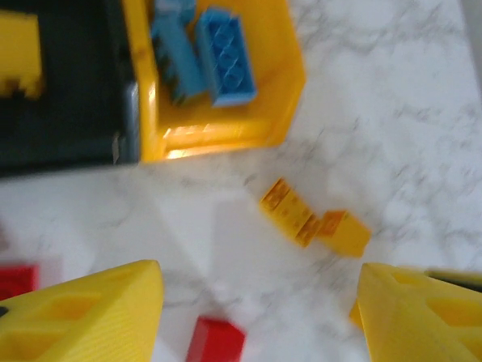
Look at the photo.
Q: Is the tool center point of the end effector to the left of the black bin at 73,108?
1) No 2) Yes
A: 1)
Q: Looking at the picture, would you say the yellow brick at 20,63 is left or right of the yellow bin at 275,108?
1) right 2) left
A: 2)
Q: Tell me if the fingertips are on the left or right side of the red brick at 214,347 as seen in the image.
1) left 2) right
A: 2)
Q: Moving the red brick at 214,347 toward the black bin at 73,108: up or down, as seen in the picture?
1) down 2) up
A: 2)
Q: Say the robot moves its gripper 33 cm forward in the direction it's pointing. Would the fingertips end up past where they'd be level with the yellow bin at 275,108?
1) No 2) Yes
A: 2)
Q: If the yellow brick at 20,63 were slid to the red brick at 214,347, which way would it move in the image, down or up?
1) up 2) down
A: 2)
Q: To head to the red brick at 214,347, should the yellow bin at 275,108 move down or up in the image?
1) up 2) down
A: 2)
